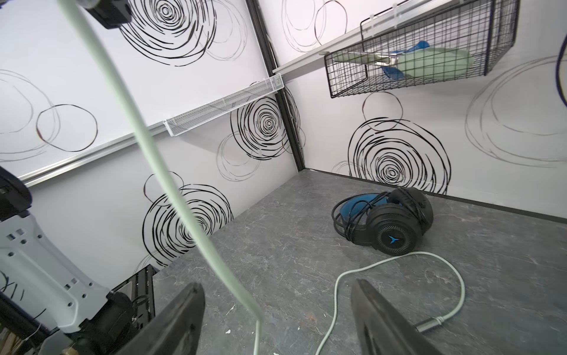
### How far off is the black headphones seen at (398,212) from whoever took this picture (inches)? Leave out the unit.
15.3

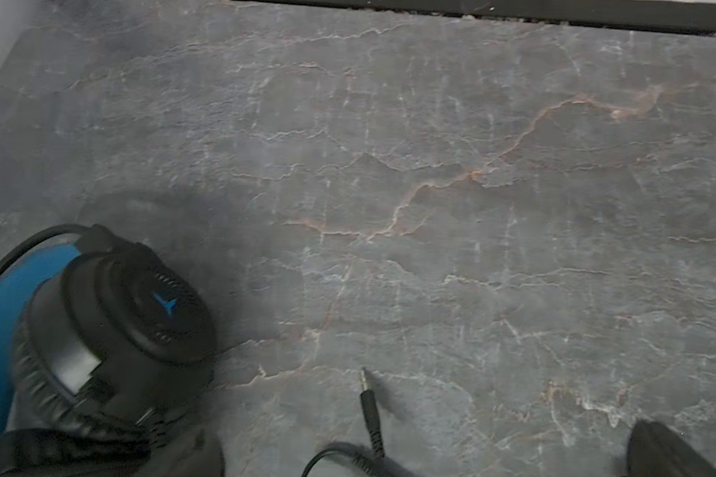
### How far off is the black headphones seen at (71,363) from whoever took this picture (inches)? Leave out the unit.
8.1

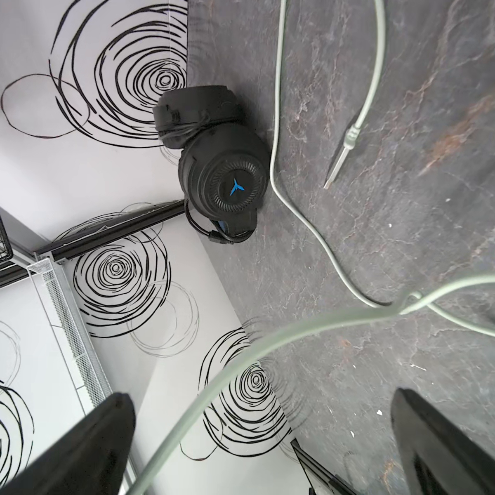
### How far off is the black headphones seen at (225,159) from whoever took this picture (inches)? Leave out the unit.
10.6

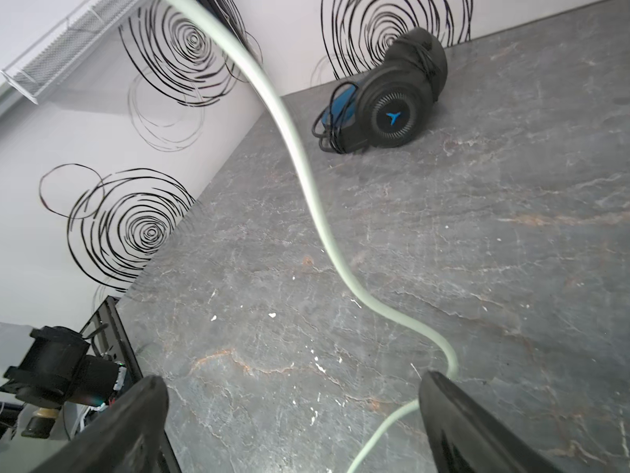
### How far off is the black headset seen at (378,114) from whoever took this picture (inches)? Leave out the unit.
13.8

